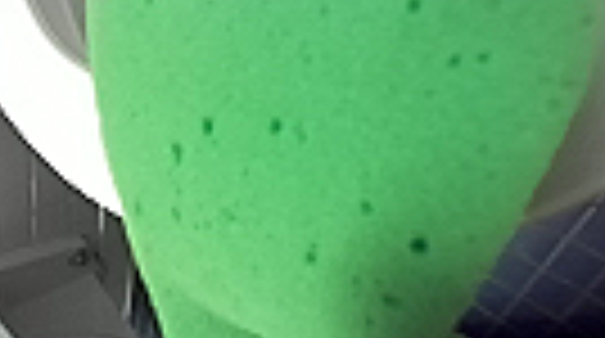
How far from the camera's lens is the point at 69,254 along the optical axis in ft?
2.908

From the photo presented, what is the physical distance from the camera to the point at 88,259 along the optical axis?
93.5cm

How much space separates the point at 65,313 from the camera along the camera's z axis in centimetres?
87.0

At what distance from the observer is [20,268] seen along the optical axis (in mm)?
797

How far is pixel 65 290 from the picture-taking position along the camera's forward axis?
908 mm

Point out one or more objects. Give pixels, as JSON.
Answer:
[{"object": "sponge", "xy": [340, 150]}]

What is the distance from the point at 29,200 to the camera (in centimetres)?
77.5

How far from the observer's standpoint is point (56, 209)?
0.838 m

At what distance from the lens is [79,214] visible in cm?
89.1
